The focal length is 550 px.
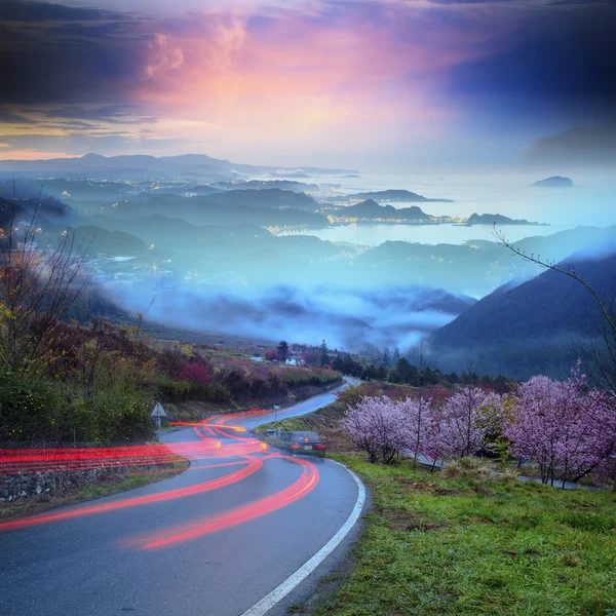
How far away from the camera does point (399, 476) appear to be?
16.7 metres

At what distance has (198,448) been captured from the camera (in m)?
26.0

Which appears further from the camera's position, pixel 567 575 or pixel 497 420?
pixel 497 420

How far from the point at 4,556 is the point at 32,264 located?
944 centimetres

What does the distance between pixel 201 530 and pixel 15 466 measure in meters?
4.06

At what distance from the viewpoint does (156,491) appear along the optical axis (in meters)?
11.5

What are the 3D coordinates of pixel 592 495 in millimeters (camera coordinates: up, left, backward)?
(-5597, -8510, -16500)

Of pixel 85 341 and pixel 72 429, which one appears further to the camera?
pixel 85 341

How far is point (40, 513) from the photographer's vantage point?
849cm

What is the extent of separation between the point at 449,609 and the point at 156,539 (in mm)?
4067

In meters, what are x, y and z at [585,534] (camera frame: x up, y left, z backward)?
(-2.93, -3.60, -7.15)

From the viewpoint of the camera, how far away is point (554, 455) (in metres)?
21.6

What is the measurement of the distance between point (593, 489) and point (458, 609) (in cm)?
2210

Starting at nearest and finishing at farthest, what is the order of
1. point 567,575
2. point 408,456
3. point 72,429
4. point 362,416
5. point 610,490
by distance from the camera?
point 567,575 → point 72,429 → point 610,490 → point 362,416 → point 408,456

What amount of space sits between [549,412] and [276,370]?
5362 centimetres

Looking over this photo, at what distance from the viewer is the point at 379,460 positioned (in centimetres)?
2581

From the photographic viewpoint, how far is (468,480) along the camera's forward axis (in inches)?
635

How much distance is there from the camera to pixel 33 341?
42.9ft

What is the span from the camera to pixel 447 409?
105ft

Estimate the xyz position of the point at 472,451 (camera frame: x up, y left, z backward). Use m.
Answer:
(-7.16, -8.24, -27.61)

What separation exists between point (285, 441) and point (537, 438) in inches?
456

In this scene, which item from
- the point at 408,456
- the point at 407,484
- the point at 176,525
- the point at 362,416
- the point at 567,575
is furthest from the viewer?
the point at 408,456

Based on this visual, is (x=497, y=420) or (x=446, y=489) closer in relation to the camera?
(x=446, y=489)
